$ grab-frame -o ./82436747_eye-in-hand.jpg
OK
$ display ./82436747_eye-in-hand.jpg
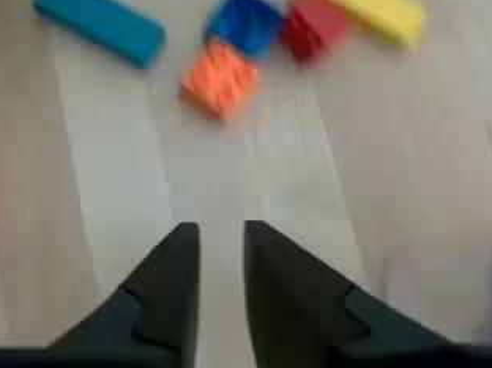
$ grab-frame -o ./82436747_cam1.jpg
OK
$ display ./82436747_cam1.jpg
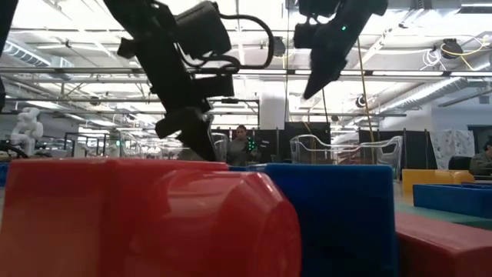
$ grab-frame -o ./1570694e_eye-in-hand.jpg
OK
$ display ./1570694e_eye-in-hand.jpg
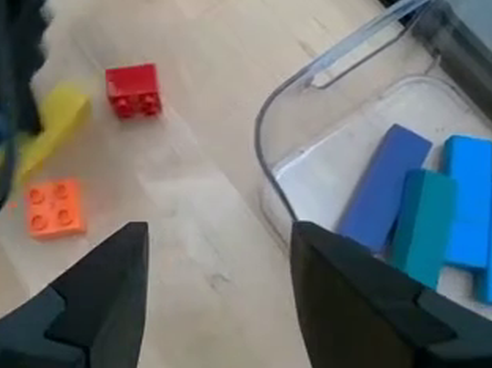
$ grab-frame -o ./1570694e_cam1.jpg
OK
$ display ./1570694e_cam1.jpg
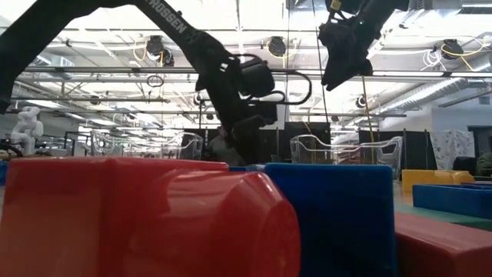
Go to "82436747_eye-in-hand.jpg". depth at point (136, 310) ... 67 mm
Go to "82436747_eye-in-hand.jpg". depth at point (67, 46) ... 272 mm
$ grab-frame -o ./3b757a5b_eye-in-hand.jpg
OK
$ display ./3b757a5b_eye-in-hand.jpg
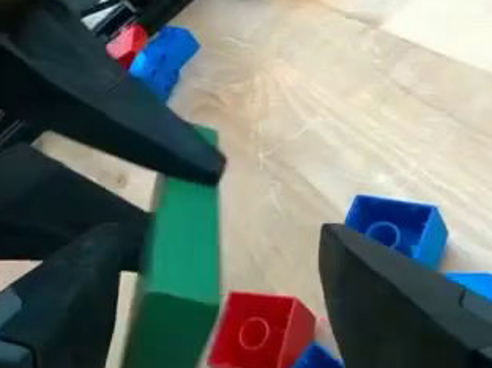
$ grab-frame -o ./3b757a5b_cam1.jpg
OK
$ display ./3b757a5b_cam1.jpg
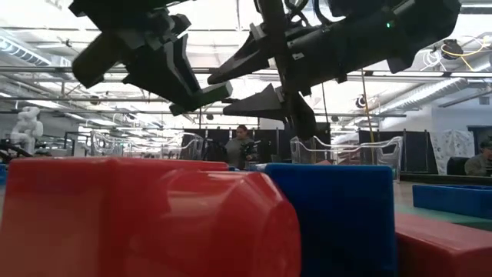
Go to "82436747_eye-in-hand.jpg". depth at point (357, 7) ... 295 mm
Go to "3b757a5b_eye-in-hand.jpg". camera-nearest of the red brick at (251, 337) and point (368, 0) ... The red brick at (251, 337)
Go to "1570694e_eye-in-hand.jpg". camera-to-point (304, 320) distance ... 100 mm
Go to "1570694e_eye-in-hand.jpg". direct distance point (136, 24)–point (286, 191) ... 155 mm
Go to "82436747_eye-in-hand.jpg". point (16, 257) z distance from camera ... 250 mm
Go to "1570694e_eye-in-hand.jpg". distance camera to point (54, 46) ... 337 mm
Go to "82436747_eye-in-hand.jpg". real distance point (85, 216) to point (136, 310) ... 206 mm
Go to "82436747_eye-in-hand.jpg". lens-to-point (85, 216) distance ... 260 mm
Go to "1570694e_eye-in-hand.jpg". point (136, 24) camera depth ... 345 mm
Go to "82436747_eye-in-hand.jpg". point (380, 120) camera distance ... 303 mm
